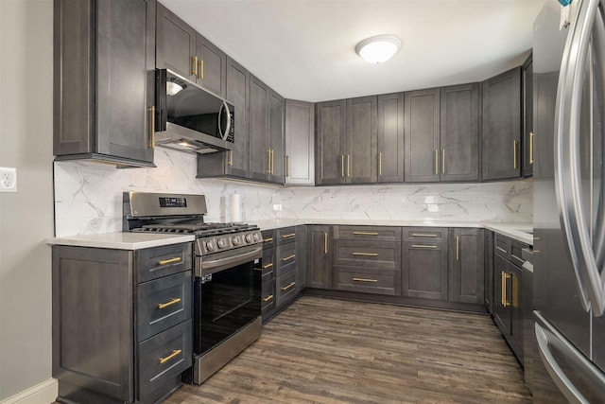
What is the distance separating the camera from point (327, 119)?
13.1ft

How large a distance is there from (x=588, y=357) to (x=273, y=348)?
1983 mm

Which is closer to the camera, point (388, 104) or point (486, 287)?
point (486, 287)

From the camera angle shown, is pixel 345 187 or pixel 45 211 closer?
pixel 45 211

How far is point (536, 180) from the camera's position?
1341mm

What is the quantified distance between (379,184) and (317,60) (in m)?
1.70

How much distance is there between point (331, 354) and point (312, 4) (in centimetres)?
245

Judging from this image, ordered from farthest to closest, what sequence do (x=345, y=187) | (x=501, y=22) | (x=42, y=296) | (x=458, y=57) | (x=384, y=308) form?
(x=345, y=187) > (x=384, y=308) > (x=458, y=57) > (x=501, y=22) > (x=42, y=296)

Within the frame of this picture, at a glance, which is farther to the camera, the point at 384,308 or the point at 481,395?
the point at 384,308

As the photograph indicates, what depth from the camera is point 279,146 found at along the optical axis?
373cm

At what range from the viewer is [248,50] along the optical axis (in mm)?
2688

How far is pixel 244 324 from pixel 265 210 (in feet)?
6.33

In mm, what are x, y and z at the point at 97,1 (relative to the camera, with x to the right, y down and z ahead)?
(-1085, -1063, 1664)

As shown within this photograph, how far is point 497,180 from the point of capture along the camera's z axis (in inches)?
127

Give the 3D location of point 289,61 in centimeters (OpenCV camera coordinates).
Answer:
(-12, -129, 290)

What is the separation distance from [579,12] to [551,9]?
408 mm

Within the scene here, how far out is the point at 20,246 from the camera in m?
1.65

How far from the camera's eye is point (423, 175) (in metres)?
3.61

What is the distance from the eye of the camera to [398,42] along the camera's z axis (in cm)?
250

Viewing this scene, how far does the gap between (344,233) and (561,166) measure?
285cm

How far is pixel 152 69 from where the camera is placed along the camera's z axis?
2.01 metres

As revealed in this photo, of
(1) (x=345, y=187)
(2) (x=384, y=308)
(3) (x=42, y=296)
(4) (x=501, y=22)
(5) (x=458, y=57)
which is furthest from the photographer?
(1) (x=345, y=187)

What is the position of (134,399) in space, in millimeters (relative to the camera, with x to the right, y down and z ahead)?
(-840, 989, 1571)
